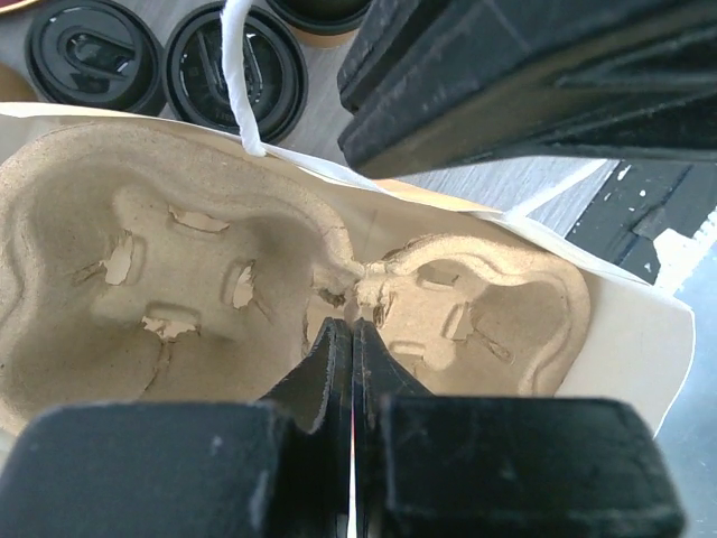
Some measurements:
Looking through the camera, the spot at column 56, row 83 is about 12 in away.
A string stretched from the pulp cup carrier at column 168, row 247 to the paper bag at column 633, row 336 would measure 7 in.
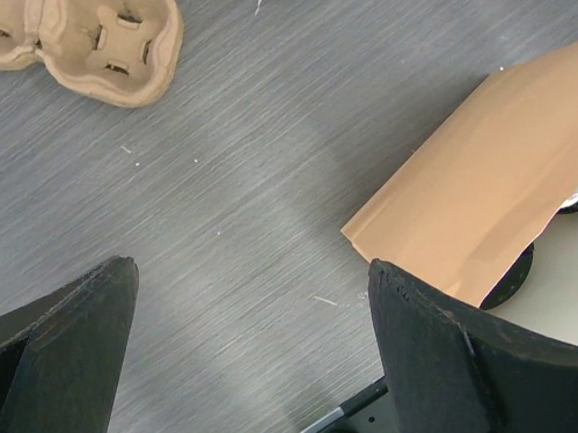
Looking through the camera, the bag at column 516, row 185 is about 9 in away.
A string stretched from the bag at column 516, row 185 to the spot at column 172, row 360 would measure 14 in.
